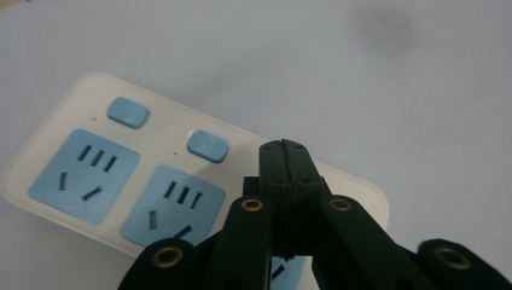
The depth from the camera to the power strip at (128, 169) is 11.5 cm.
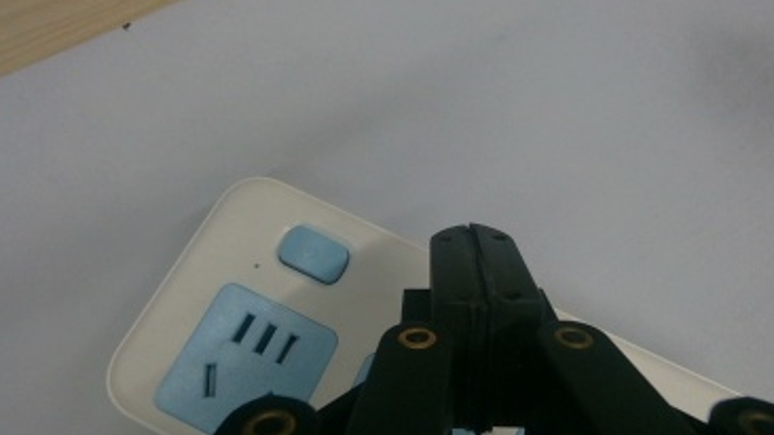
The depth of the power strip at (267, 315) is 11.8 cm.
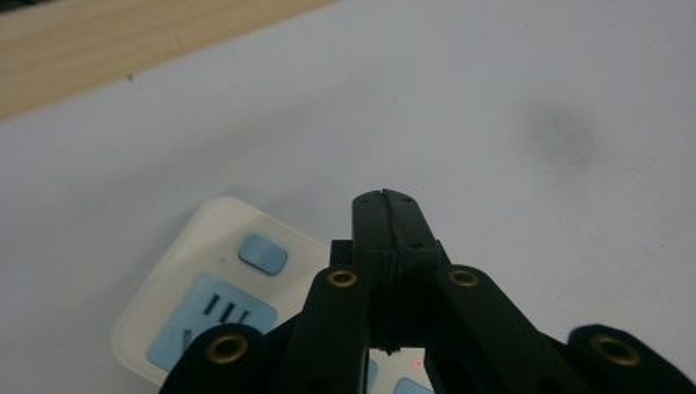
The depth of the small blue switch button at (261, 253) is 14.0 cm.
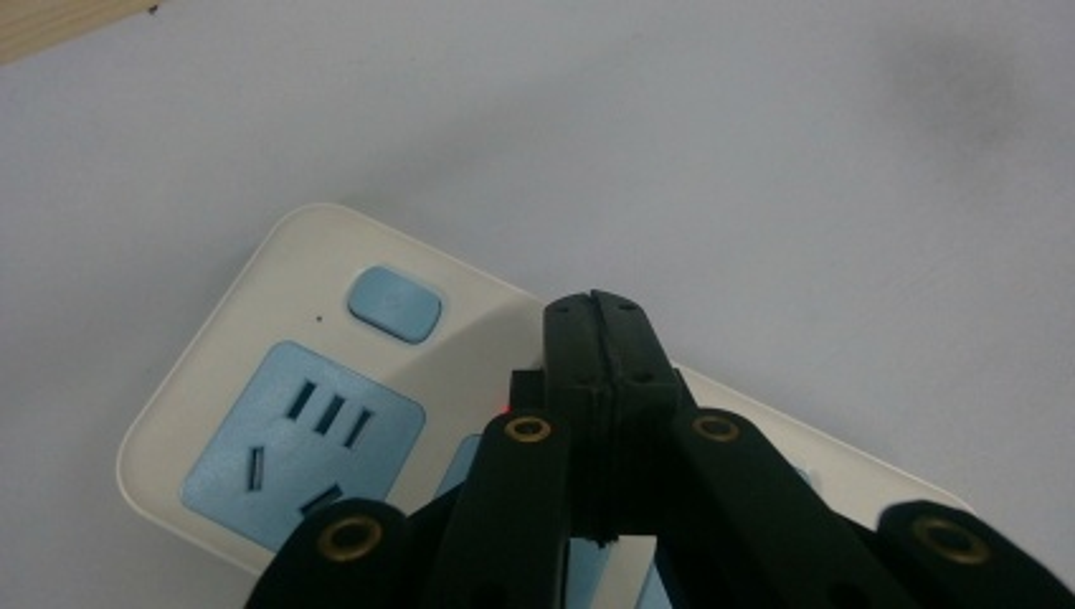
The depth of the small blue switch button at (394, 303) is 11.3 cm.
